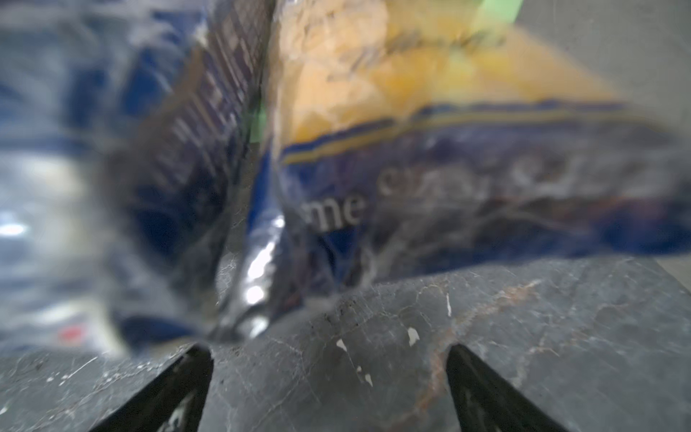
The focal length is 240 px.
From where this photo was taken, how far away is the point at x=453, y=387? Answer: 9.1 centimeters
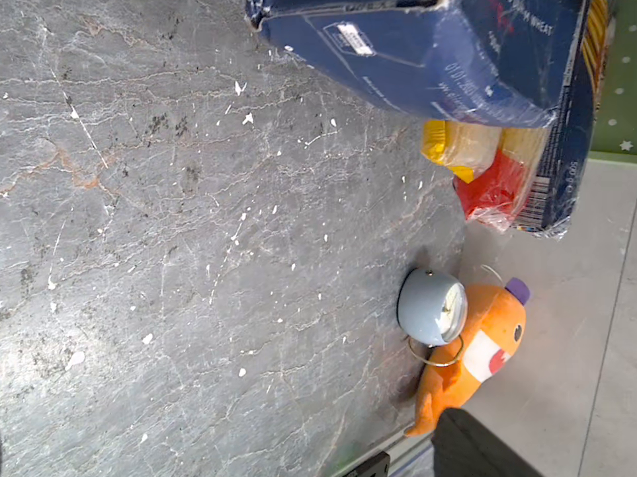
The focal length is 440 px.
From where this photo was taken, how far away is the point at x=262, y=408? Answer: 42.6 centimeters
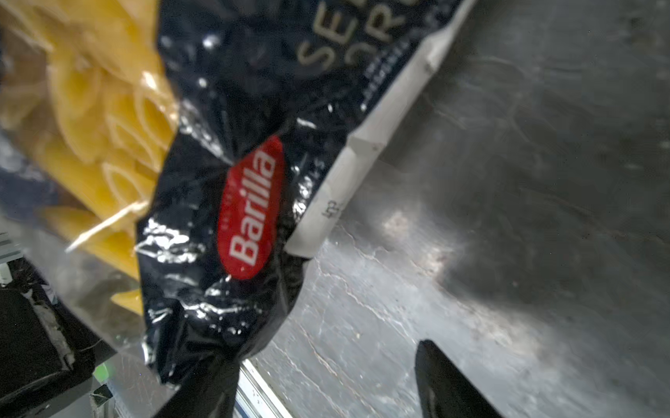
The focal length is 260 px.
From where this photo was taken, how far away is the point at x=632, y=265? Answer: 8.1 centimeters
